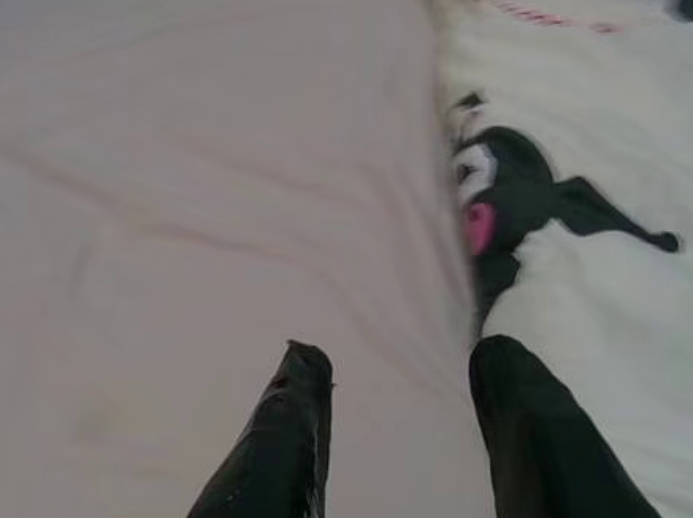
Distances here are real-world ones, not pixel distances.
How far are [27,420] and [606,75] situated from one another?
465mm

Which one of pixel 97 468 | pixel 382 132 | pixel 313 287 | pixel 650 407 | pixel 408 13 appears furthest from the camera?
pixel 408 13

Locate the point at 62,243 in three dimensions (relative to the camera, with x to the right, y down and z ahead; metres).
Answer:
(-0.202, -0.011, 0.452)

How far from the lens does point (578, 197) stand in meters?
0.403

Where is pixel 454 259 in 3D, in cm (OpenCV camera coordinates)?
(7.2, 0.1, 42.6)

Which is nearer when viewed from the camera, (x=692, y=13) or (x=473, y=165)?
(x=473, y=165)

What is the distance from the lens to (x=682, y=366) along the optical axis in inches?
11.92

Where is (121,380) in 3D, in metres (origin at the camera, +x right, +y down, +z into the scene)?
(-0.136, 0.074, 0.381)

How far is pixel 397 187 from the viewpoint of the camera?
0.481 metres

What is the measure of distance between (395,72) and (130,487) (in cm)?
40.5

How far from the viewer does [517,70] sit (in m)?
0.500

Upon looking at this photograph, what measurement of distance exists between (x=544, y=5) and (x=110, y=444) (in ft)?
1.583

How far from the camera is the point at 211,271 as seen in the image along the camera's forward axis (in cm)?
43.8

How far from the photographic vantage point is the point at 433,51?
58.1cm

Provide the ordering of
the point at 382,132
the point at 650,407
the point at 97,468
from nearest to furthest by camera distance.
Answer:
the point at 650,407 < the point at 97,468 < the point at 382,132

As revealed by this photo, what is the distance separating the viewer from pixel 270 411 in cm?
8.0

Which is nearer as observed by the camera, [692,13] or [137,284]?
[137,284]

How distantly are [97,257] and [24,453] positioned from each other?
0.145 meters

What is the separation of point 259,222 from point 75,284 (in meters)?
0.133

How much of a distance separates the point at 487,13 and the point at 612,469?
1.769ft

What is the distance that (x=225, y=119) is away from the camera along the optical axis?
0.543 metres

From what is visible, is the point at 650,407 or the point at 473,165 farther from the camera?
the point at 473,165

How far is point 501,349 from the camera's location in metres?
0.096
